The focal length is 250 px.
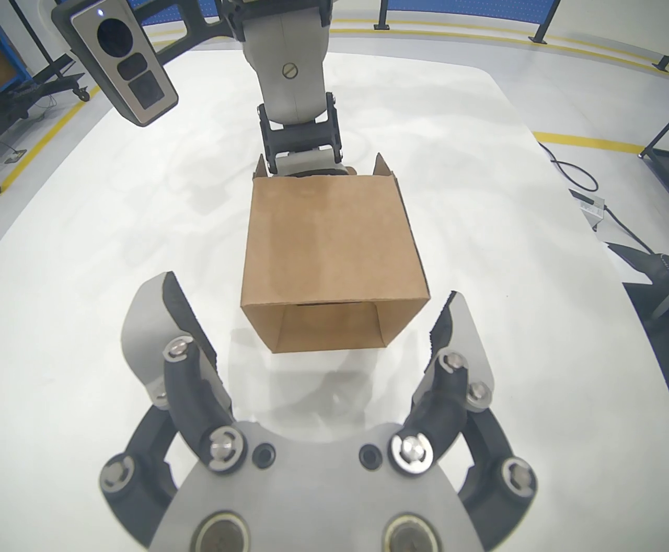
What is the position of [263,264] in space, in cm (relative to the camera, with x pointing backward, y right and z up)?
(-11.2, -2.5, 0.7)

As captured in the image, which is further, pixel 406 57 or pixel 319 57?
pixel 406 57

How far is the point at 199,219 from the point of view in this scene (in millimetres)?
233

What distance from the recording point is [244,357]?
0.170 metres

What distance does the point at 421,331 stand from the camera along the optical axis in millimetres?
180

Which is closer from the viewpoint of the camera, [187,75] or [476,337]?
[476,337]

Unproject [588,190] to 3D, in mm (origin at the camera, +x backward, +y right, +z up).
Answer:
(-1103, 1290, 432)

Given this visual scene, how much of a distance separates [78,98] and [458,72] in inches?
106.04

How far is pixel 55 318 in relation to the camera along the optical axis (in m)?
0.181

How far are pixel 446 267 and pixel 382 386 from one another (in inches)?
4.52

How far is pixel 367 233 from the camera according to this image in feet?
0.394

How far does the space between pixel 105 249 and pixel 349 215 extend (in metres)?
0.223

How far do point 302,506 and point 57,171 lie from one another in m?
0.412

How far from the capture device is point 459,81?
39.2cm

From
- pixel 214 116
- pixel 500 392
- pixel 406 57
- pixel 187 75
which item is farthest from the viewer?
pixel 406 57

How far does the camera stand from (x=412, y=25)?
218.5 centimetres

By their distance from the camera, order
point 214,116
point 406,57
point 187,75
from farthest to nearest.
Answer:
1. point 406,57
2. point 187,75
3. point 214,116

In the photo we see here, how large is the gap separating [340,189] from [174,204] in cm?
18.8

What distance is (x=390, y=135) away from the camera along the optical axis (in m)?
0.307

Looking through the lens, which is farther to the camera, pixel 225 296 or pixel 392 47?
pixel 392 47

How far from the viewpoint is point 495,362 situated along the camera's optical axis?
16.9 cm

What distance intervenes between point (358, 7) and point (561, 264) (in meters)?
3.093

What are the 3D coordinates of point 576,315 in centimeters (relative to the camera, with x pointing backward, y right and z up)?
(-18.7, 20.5, -2.8)
